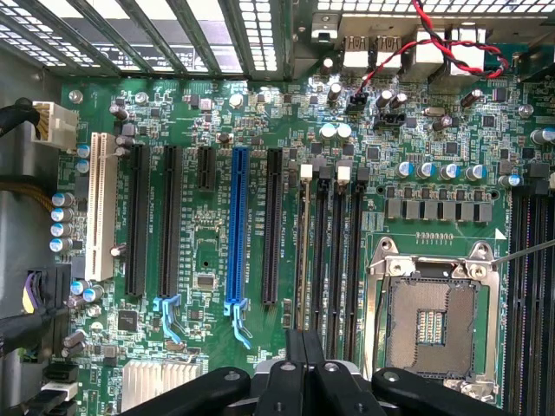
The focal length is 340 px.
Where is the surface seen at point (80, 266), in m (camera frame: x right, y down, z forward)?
(-0.121, 0.034, 0.208)

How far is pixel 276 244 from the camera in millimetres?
201

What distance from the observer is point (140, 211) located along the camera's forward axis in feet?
0.68

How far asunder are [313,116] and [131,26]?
10.6cm

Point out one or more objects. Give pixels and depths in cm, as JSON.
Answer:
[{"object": "bare processor socket", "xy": [431, 321], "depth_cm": 20.0}]

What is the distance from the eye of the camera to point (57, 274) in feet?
0.66

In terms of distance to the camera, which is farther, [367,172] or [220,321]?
[220,321]

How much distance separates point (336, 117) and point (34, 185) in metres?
0.18

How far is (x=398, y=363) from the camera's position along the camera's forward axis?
0.20 metres

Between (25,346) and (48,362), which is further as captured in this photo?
(48,362)

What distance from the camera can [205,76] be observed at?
8.11 inches

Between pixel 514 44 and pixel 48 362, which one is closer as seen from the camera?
pixel 514 44

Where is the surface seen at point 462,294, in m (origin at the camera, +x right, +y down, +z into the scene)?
(0.109, 0.048, 0.199)

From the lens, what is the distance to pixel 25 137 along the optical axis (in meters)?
0.20

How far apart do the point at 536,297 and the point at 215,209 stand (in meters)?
0.20

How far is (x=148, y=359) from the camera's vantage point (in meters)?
0.21

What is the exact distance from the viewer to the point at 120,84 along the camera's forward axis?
21.0 centimetres

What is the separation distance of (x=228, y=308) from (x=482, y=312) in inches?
5.87
